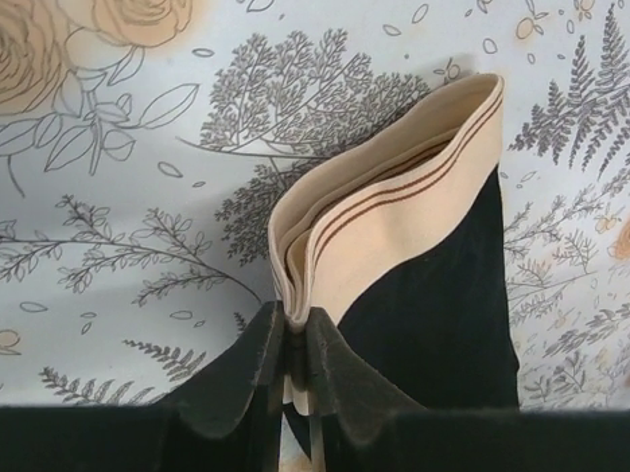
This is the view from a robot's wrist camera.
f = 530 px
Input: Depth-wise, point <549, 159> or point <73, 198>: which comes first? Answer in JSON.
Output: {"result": "point <73, 198>"}
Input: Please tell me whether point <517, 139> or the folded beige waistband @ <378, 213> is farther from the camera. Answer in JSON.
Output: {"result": "point <517, 139>"}
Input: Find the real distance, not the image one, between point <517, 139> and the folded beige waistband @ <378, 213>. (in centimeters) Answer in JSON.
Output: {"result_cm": 10.1}
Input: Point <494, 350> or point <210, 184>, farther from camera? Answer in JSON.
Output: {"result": "point <494, 350>"}
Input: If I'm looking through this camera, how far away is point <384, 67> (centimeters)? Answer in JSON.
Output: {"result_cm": 18.7}
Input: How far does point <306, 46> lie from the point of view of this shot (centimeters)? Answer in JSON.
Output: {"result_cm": 16.8}
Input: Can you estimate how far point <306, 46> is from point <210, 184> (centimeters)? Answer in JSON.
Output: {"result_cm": 5.4}
